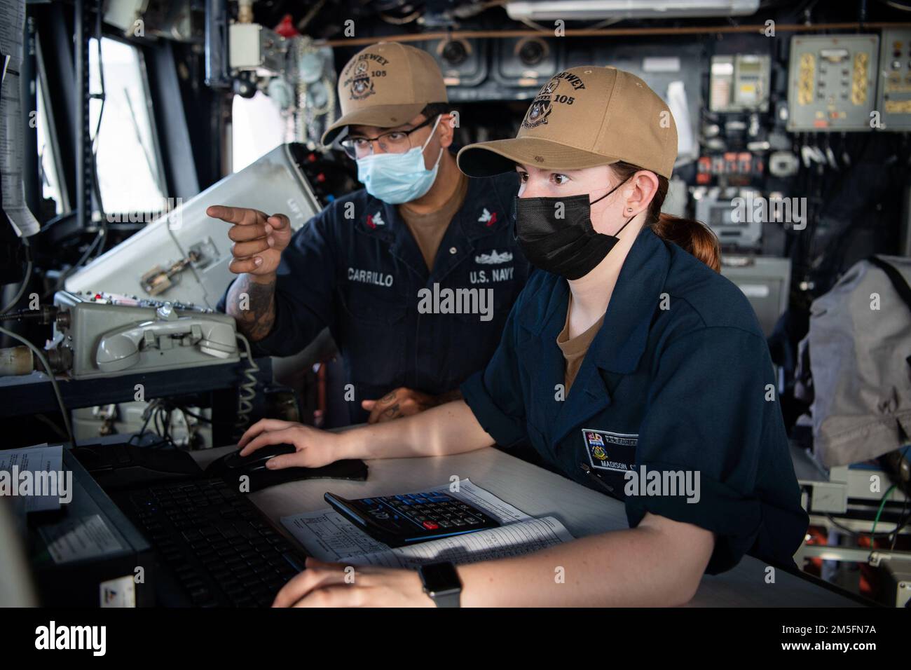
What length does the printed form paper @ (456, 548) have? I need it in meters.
0.31 m

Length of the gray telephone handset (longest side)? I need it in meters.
0.21 m

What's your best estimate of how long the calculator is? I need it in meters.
0.21 m

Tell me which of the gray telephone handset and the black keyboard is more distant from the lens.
the gray telephone handset

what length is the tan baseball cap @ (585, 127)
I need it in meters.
0.26 m

